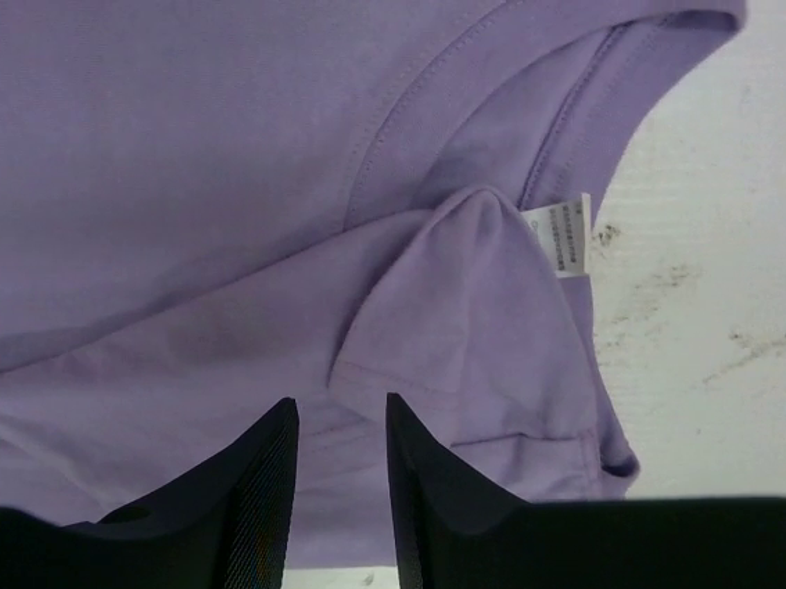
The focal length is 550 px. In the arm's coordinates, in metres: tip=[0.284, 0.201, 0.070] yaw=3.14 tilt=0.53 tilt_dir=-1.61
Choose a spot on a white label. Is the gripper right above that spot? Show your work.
White label: pixel (560, 225)
Going straight down, the gripper lands at: (341, 357)
Gap right in the image: about 0.074 m
Gap up in the image: about 0.041 m
Image right, in the arm's axes = (cos(yaw), sin(yaw)) = (cos(3.14), sin(3.14)) = (-1.000, 0.002)
Image up, in the arm's axes = (-sin(yaw), cos(yaw)) = (-0.002, -1.000)
Move = gap right * image right + gap up * image up = 0.074 * (-1.000, 0.002) + 0.041 * (-0.002, -1.000) = (-0.074, -0.041) m
Goal = tip + move = (0.284, 0.201) + (-0.074, -0.041) = (0.210, 0.160) m
Length of the move = sqrt((-0.074)^2 + (-0.041)^2) = 0.085 m
Lined up (within 0.02 m)? 0.085 >= 0.02, so no
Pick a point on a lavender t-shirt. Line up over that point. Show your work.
Lavender t-shirt: pixel (194, 214)
Going straight down, the gripper lands at: (341, 357)
Gap right in the image: about -0.047 m
Gap up in the image: about 0.047 m
Image right, in the arm's axes = (cos(yaw), sin(yaw)) = (cos(3.14), sin(3.14)) = (-1.000, 0.002)
Image up, in the arm's axes = (-sin(yaw), cos(yaw)) = (-0.002, -1.000)
Move = gap right * image right + gap up * image up = -0.047 * (-1.000, 0.002) + 0.047 * (-0.002, -1.000) = (0.047, -0.047) m
Goal = tip + move = (0.284, 0.201) + (0.047, -0.047) = (0.331, 0.154) m
Length of the move = sqrt(0.047^2 + (-0.047)^2) = 0.066 m
Lined up already (within 0.02 m)? 0.066 >= 0.02, so no
